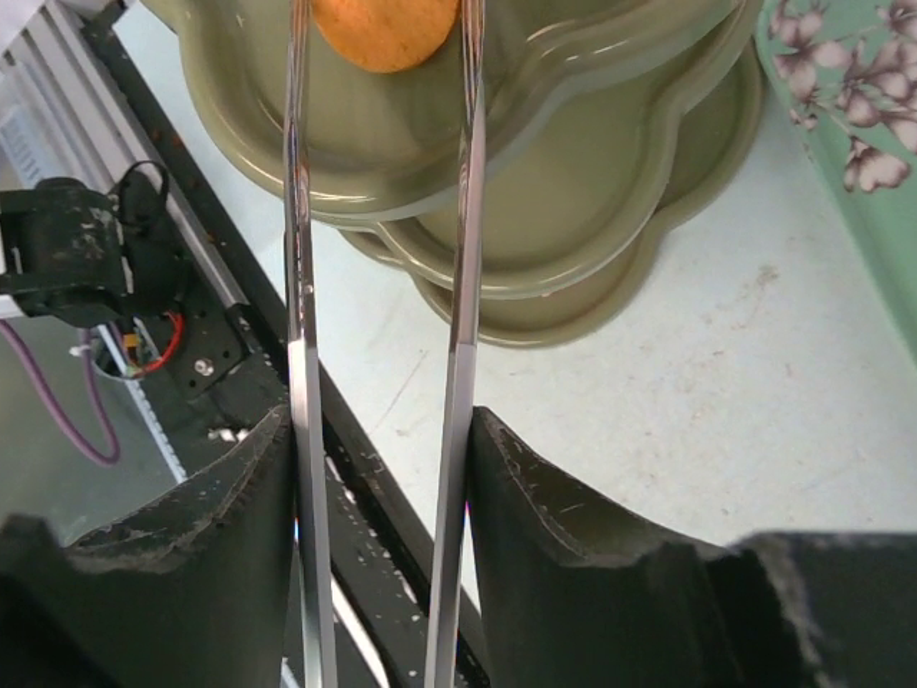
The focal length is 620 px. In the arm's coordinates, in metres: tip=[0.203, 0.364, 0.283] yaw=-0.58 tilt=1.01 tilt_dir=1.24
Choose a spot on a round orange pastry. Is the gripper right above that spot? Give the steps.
Round orange pastry: pixel (386, 35)
Where the gripper would land: (545, 399)
Offset right in the image ≈ -0.003 m
Offset up in the image ≈ 0.105 m
Image right, in the arm's axes = (cos(yaw), sin(yaw)) = (cos(-0.58), sin(-0.58)) = (0.836, -0.548)
Image up, in the arm's axes = (-sin(yaw), cos(yaw)) = (0.548, 0.836)
Move = offset right * image right + offset up * image up = -0.003 * (0.836, -0.548) + 0.105 * (0.548, 0.836) = (0.055, 0.089) m
New position = tip + move = (0.203, 0.364) + (0.055, 0.089) = (0.258, 0.453) m
Length of the move = sqrt(0.055^2 + 0.089^2) = 0.105 m
Lined up (within 0.02 m)? 0.105 >= 0.02, so no
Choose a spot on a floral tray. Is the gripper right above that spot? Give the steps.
Floral tray: pixel (874, 63)
Where the gripper would land: (545, 399)
Offset right in the image ≈ 0.186 m
Offset up in the image ≈ 0.183 m
Image right, in the arm's axes = (cos(yaw), sin(yaw)) = (cos(-0.58), sin(-0.58)) = (0.836, -0.548)
Image up, in the arm's axes = (-sin(yaw), cos(yaw)) = (0.548, 0.836)
Move = offset right * image right + offset up * image up = 0.186 * (0.836, -0.548) + 0.183 * (0.548, 0.836) = (0.256, 0.051) m
New position = tip + move = (0.203, 0.364) + (0.256, 0.051) = (0.459, 0.415) m
Length of the move = sqrt(0.256^2 + 0.051^2) = 0.261 m
Lined up (within 0.02 m)? 0.261 >= 0.02, so no
